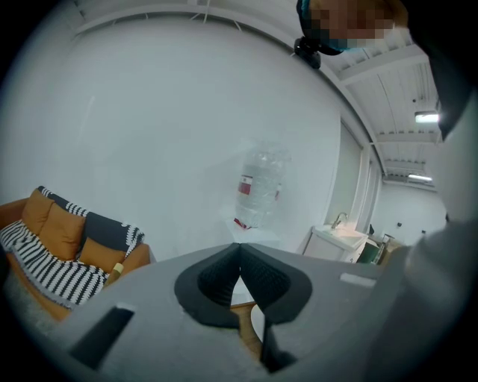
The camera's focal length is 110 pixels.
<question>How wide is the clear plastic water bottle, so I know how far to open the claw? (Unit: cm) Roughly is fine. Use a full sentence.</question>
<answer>The real-world width of the clear plastic water bottle is close to 22cm.</answer>
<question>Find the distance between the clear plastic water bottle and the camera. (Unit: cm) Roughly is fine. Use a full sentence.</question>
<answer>Relative to the camera, the clear plastic water bottle sits at a depth of 58cm.</answer>
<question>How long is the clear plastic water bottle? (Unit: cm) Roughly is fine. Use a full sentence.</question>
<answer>The longest side of the clear plastic water bottle is approximately 52cm.</answer>
